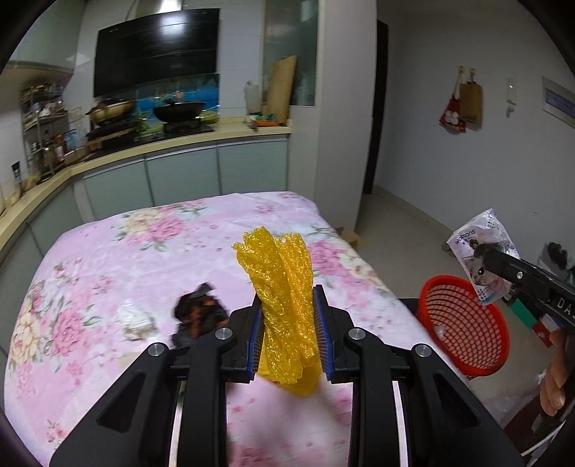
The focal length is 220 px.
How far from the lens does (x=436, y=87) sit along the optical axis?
125.9 cm

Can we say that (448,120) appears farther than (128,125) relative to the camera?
Yes

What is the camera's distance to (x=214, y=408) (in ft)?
0.136

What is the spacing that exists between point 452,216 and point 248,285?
2027 millimetres

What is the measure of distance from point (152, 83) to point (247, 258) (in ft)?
5.285

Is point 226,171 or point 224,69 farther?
point 224,69

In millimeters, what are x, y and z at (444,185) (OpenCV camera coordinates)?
(1413, -482, 1584)

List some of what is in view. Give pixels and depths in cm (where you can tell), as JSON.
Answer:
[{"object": "yellow foam net", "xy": [280, 284]}, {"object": "dark wrapper", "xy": [198, 313], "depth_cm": 18.1}, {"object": "basket", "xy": [464, 323], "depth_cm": 31.4}, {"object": "floral tablecloth", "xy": [108, 259], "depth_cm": 29.8}]

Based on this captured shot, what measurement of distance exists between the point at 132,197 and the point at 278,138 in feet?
2.636

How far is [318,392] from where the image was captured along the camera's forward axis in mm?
171

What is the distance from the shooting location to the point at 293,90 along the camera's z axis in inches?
37.80

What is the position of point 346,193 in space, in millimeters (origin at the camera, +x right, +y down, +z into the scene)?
(310, -236, 1111)

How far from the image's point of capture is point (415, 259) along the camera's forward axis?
55.48 inches

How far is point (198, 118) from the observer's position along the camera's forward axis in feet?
3.589

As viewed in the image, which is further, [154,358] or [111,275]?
[111,275]

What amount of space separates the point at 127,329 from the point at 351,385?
249 mm

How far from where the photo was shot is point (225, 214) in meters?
0.435

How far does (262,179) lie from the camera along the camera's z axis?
1.166 metres
